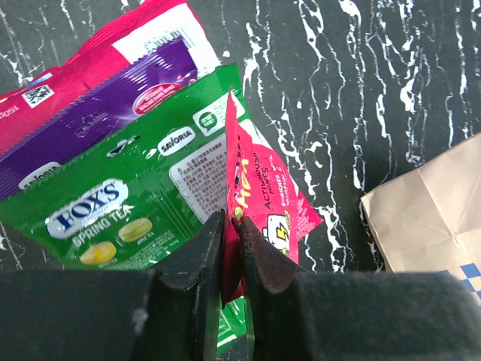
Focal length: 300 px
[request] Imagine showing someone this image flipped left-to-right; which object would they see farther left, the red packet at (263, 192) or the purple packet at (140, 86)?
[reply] the red packet
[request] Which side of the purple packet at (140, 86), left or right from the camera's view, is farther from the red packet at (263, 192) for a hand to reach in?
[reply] left
